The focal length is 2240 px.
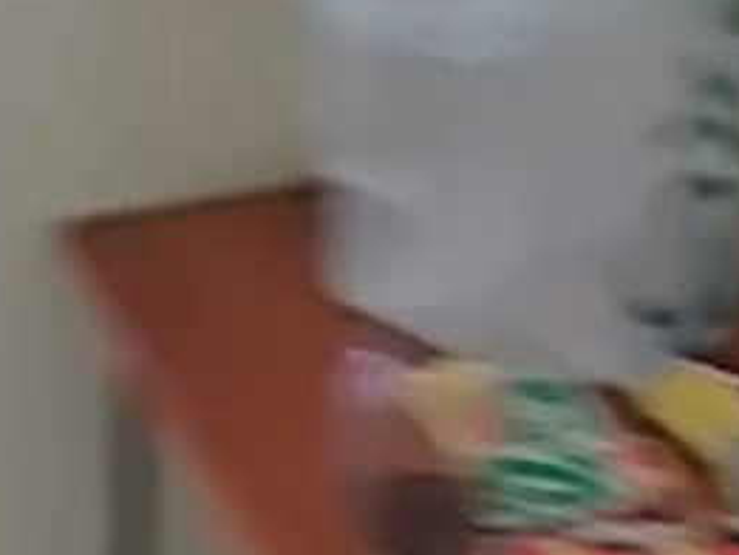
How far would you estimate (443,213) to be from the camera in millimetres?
1286

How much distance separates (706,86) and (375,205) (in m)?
0.211

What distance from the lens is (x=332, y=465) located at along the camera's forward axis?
3.755 feet

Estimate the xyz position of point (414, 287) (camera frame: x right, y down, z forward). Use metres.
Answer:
(0.027, 0.006, 1.314)

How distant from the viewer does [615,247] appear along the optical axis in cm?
125.9

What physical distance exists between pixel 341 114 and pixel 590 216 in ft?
0.498

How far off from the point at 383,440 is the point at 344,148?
20.9cm

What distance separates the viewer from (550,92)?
1.215 m

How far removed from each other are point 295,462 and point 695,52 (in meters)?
0.307

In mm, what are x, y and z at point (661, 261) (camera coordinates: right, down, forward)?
(166, -9, 1268)

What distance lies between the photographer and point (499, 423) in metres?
1.237

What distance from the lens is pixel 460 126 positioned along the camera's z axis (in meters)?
1.244

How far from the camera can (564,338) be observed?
1295 millimetres

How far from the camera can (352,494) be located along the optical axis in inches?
44.89

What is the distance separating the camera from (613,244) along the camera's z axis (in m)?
1.258

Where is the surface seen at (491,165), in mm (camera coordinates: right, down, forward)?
(68, -62, 1250)
